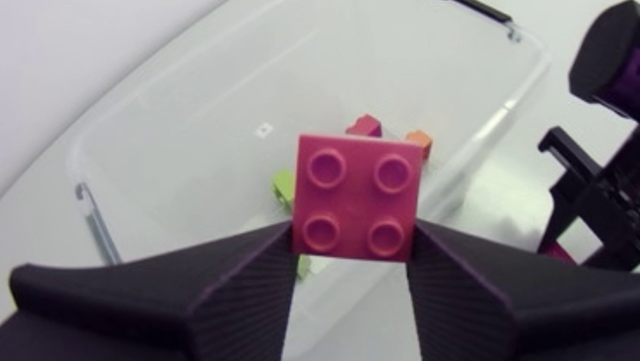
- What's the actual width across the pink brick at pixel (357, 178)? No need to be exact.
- 3 cm.
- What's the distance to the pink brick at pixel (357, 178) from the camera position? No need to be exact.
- 10 cm.
